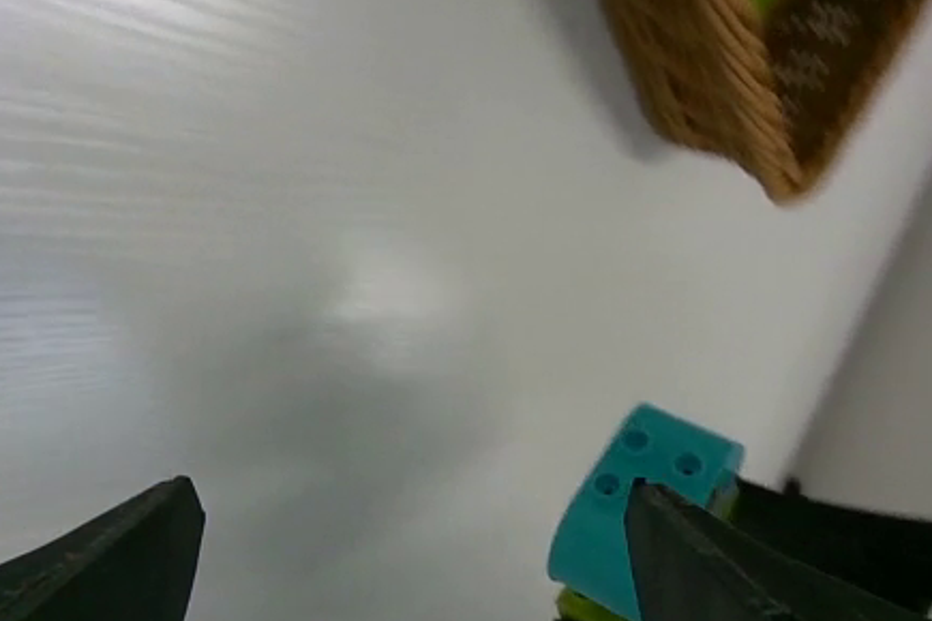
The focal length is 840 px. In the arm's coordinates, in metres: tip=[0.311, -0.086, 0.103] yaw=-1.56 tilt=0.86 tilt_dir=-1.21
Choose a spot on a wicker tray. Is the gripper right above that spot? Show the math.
Wicker tray: at (770, 97)
Spot straight below the gripper: (115, 313)
Gap right in the image ≈ 0.210 m
Gap up in the image ≈ 0.020 m
Image right, in the arm's axes = (cos(yaw), sin(yaw)) = (cos(-1.56), sin(-1.56)) = (0.011, -1.000)
Image up, in the arm's axes = (-sin(yaw), cos(yaw)) = (1.000, 0.011)
Move = gap right * image right + gap up * image up = 0.210 * (0.011, -1.000) + 0.020 * (1.000, 0.011) = (0.022, -0.210) m
Target = tip + move = (0.311, -0.086) + (0.022, -0.210) = (0.333, -0.296) m
Distance to move = sqrt(0.022^2 + (-0.210)^2) = 0.211 m
Lined up (within 0.02 m)? 0.211 >= 0.02, so no
